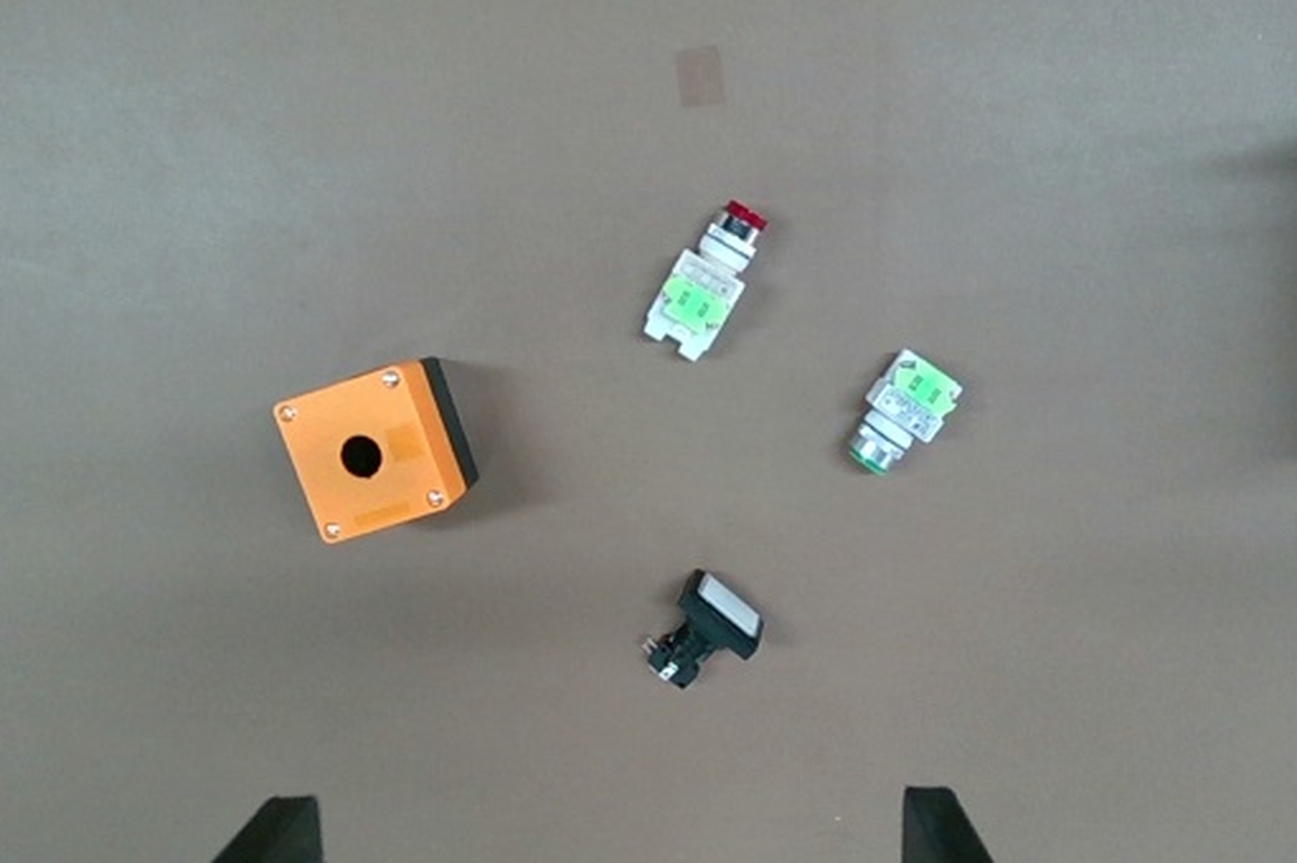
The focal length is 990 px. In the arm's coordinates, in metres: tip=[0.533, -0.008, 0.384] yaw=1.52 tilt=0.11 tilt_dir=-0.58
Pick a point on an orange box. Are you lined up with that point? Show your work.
Orange box: at (376, 442)
Spot straight below the gripper: (702, 423)
Error right in the image ≈ -0.159 m
Error up in the image ≈ 0.003 m
Image right, in the arm's axes = (cos(yaw), sin(yaw)) = (cos(1.52), sin(1.52)) = (0.051, 0.999)
Image up, in the arm's axes = (-sin(yaw), cos(yaw)) = (-0.999, 0.051)
Move = error right × image right + error up × image up = -0.159 × (0.051, 0.999) + 0.003 × (-0.999, 0.051) = (-0.011, -0.159) m
Target = tip + move = (0.533, -0.008) + (-0.011, -0.159) = (0.522, -0.167) m
Length of the move = √((-0.011)² + (-0.159)²) = 0.159 m
Lined up (within 0.02 m)? 0.159 ≥ 0.02, so no
